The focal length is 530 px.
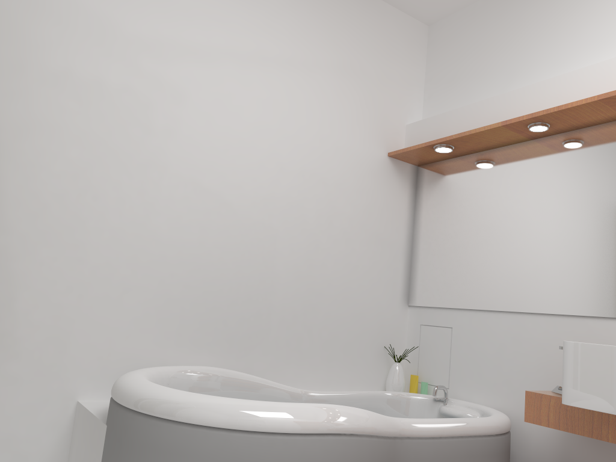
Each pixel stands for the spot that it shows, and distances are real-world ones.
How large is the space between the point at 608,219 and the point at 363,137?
137 cm

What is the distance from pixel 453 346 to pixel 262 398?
3.75 ft

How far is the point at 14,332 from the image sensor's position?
2.05m

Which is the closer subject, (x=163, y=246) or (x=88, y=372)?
(x=88, y=372)

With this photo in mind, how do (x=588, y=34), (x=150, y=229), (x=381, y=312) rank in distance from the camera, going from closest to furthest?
(x=150, y=229), (x=588, y=34), (x=381, y=312)

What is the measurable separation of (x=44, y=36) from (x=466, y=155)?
2.23 meters

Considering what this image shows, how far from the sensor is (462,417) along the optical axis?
8.48 ft

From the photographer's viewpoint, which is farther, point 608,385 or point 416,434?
point 416,434

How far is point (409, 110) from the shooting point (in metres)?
3.40

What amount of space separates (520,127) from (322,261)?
121 centimetres

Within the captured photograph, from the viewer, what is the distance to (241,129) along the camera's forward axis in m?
2.69

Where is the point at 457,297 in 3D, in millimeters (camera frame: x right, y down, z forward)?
(833, 370, 2972)

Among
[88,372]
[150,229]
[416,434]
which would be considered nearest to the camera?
[416,434]

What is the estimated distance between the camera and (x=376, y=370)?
308 cm

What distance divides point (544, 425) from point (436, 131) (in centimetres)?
172

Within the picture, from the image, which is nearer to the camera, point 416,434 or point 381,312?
point 416,434

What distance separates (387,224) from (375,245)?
0.16 m

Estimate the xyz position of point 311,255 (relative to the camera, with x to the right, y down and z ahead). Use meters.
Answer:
(0.02, 0.13, 2.88)

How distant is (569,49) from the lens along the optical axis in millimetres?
2678

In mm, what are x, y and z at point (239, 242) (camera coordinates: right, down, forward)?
(-337, 58, 2636)

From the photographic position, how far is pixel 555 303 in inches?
98.4

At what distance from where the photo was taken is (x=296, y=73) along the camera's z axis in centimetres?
291

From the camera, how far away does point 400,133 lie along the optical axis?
3.33 metres
